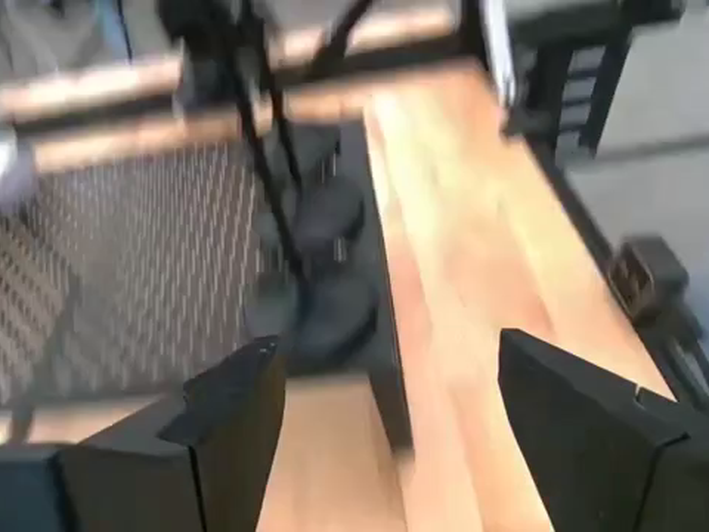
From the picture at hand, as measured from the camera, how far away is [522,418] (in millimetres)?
93

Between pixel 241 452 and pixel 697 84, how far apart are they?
2.611 meters

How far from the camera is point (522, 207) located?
1.536ft

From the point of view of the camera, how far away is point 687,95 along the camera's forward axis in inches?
79.08

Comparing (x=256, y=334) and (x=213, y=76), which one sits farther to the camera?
(x=213, y=76)

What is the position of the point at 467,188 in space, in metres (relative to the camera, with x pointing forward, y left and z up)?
(0.497, -0.117, 0.080)

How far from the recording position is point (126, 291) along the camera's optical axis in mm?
279

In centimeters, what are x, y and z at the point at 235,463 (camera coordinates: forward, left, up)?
(7.1, 1.8, -3.0)

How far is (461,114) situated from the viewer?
22.98 inches

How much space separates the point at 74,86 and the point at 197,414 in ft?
2.861

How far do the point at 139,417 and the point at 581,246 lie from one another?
0.432 m

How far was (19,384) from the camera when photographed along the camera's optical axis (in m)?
0.245

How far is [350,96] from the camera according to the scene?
0.645 m

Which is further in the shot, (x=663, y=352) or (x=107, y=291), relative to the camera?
(x=663, y=352)

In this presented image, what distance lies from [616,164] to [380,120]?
1.538 metres

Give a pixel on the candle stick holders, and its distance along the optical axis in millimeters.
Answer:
(321, 288), 227 millimeters

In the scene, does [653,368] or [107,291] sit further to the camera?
[653,368]

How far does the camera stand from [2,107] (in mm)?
741
